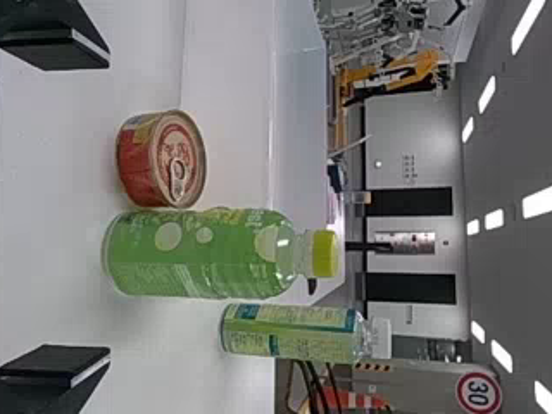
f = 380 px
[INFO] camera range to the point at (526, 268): 5.00 meters
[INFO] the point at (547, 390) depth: 4.30 meters
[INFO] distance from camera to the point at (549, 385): 4.27 meters
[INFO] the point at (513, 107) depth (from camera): 5.51 meters
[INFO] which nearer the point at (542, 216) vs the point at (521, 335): The point at (542, 216)
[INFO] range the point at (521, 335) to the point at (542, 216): 1.92 meters
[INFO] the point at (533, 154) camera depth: 4.74 meters
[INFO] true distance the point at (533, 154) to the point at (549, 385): 2.86 meters
